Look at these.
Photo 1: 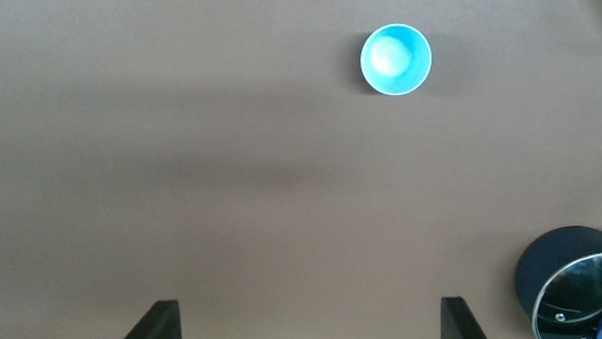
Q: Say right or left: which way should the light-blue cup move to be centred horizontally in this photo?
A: left
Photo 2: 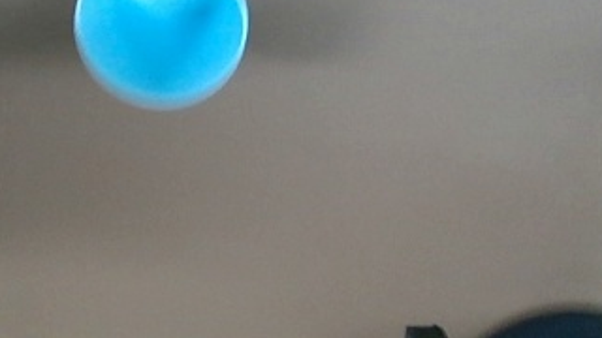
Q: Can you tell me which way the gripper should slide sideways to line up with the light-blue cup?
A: left
